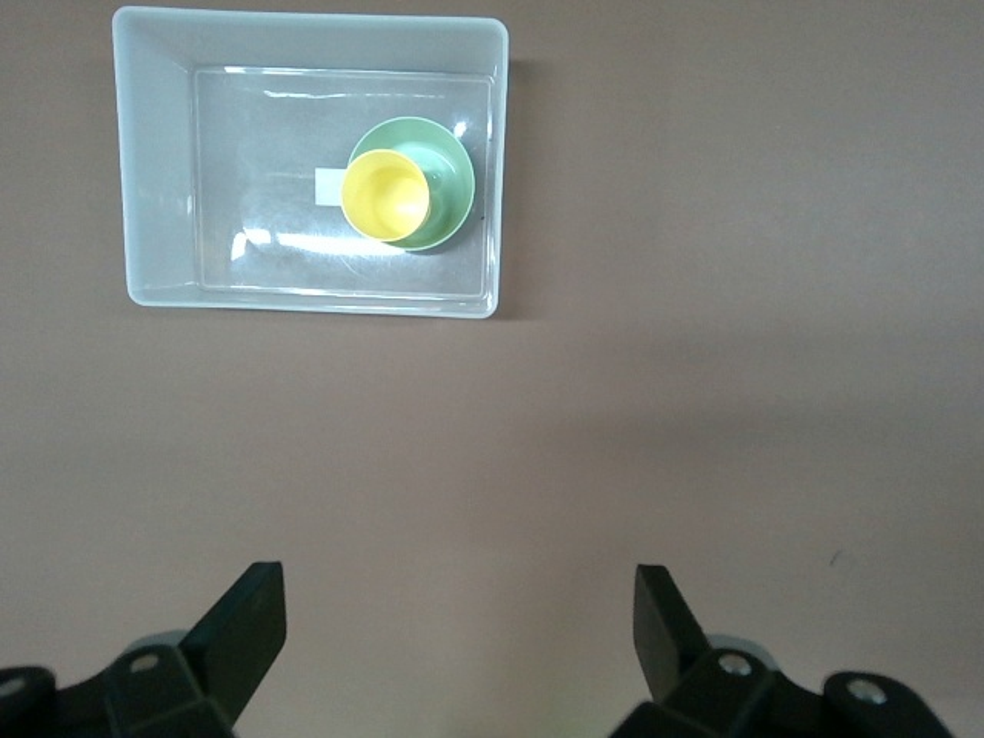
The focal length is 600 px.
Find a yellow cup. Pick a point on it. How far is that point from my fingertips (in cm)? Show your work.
Where the fingertips would meet: pixel (459, 600), depth ≈ 16.4 cm
Yellow cup: pixel (385, 185), depth ≈ 52.3 cm
Ahead = object depth - fingertip depth = 52.3 - 16.4 = 35.9 cm
Right of the fingertips ≈ -8.8 cm
Down from the fingertips ≈ -23.0 cm
Total distance = √(ahead² + right² + down²) = √(35.9² + (-8.8)² + (-23.0)²) = 43.5 cm
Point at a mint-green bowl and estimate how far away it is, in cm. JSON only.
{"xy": [422, 139], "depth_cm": 57.5}
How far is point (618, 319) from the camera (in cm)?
60.5
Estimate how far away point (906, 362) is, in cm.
60.9
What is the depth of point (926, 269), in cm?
59.5
